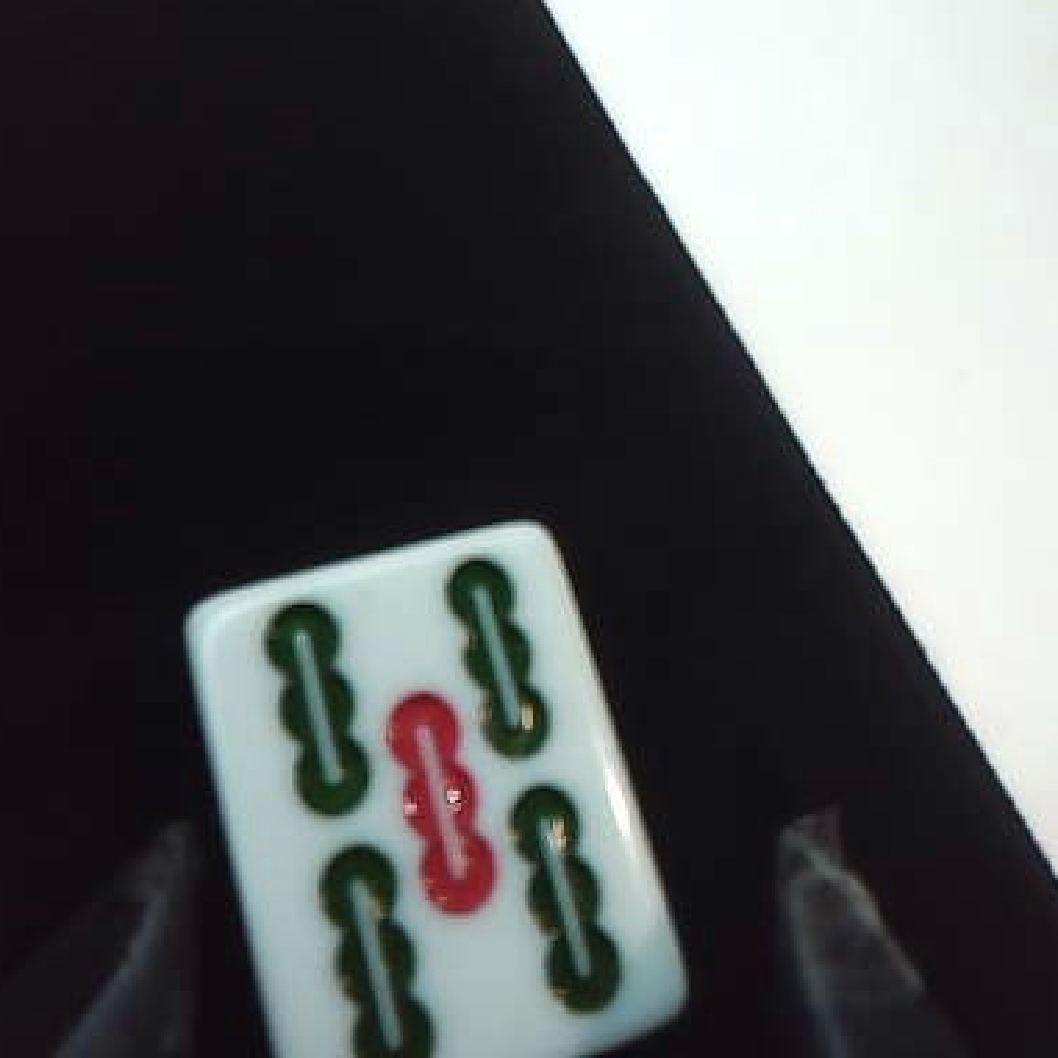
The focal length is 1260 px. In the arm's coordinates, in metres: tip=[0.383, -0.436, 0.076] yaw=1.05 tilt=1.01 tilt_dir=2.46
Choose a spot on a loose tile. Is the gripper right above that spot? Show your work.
Loose tile: pixel (434, 803)
Spot straight below the gripper: (463, 910)
Error right in the picture ≈ -0.002 m
Error up in the picture ≈ 0.008 m
Picture right, in the arm's axes = (cos(yaw), sin(yaw)) = (cos(1.05), sin(1.05)) = (0.498, 0.867)
Picture up, in the arm's axes = (-sin(yaw), cos(yaw)) = (-0.867, 0.498)
Move = error right × picture right + error up × picture up = -0.002 × (0.498, 0.867) + 0.008 × (-0.867, 0.498) = (-0.008, 0.002) m
Target = tip + move = (0.383, -0.436) + (-0.008, 0.002) = (0.375, -0.434) m
Length of the move = √((-0.008)² + 0.002²) = 0.008 m
Lined up (within 0.02 m)? 0.008 < 0.02, so yes
